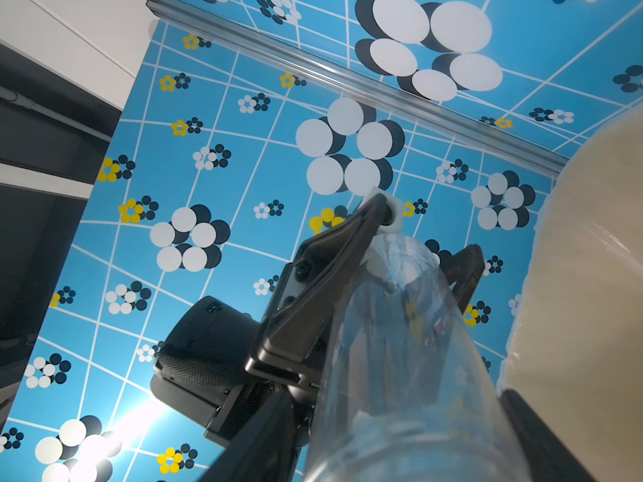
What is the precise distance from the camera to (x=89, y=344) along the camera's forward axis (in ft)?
2.453

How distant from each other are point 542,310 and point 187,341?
24.6cm

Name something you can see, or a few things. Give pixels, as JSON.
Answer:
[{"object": "clear jar", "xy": [404, 344]}]

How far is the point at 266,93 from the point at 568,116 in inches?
23.51

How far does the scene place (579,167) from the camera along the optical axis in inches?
7.25

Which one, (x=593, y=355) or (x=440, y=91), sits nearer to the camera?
(x=593, y=355)

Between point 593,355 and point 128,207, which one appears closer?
point 593,355

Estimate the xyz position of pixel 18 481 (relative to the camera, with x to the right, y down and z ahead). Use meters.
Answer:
(-0.579, 0.442, 0.770)

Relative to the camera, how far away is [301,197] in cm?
68.2

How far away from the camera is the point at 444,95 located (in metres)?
0.590

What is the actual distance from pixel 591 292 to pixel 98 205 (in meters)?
0.849

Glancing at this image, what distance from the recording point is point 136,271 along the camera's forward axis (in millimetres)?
733

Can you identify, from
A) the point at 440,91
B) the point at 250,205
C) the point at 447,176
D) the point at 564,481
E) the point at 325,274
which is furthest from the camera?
the point at 250,205

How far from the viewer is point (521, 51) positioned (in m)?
0.397

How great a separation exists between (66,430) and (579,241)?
0.953 m

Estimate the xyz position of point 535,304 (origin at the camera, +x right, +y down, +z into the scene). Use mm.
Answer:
(156, 44, 201)

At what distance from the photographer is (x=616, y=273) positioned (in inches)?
7.03

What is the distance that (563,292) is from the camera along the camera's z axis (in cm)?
19.4
